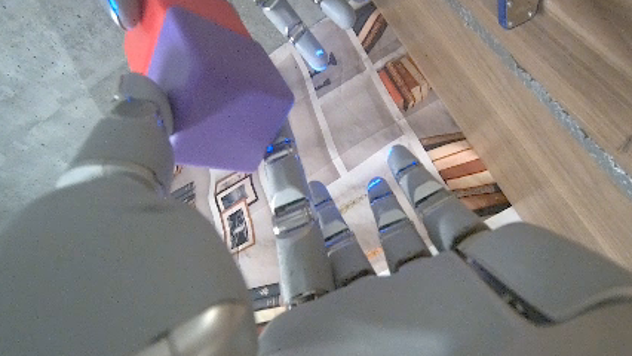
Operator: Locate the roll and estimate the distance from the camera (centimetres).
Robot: I don't see any roll in this image.
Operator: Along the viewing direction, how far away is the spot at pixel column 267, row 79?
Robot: Roughly 13.3 cm.
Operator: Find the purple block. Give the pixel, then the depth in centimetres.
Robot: column 227, row 79, 12.0 cm
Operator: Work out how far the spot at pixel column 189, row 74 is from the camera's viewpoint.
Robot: Roughly 11.7 cm from the viewpoint.
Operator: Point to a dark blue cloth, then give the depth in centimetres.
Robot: I can't tell, because I don't see any dark blue cloth.
